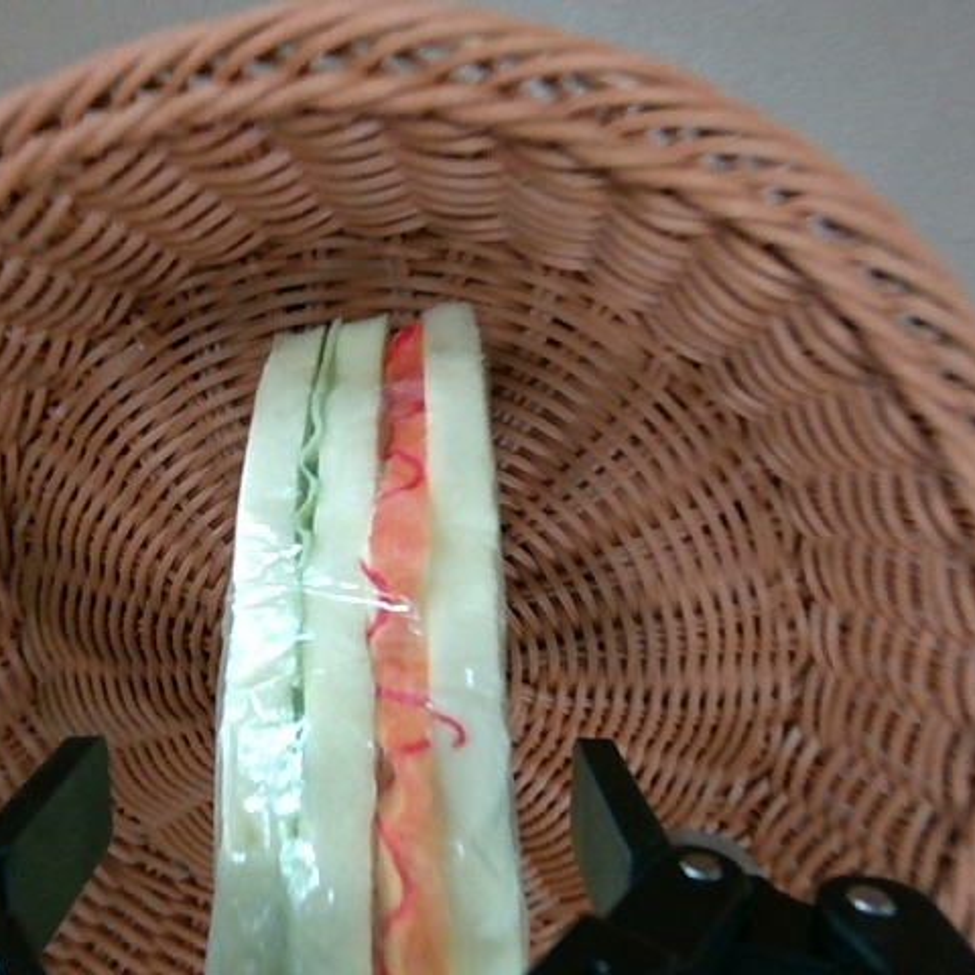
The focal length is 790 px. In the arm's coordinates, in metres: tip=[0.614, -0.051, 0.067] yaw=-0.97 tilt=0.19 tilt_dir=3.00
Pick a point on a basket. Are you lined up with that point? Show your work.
Basket: pixel (772, 447)
Spot straight below the gripper: (347, 750)
Offset right in the picture ~ 0.093 m
Offset up in the picture ~ 0.054 m
Picture right, in the arm's axes = (cos(yaw), sin(yaw)) = (cos(-0.97), sin(-0.97)) = (0.565, -0.825)
Picture up, in the arm's axes = (-sin(yaw), cos(yaw)) = (0.825, 0.565)
Move = offset right * picture right + offset up * picture up = 0.093 * (0.565, -0.825) + 0.054 * (0.825, 0.565) = (0.097, -0.046) m
New position = tip + move = (0.614, -0.051) + (0.097, -0.046) = (0.711, -0.097) m
Distance to move = sqrt(0.097**2 + (-0.046)**2) = 0.107 m
Lined up (within 0.02 m)? 0.107 >= 0.02, so no
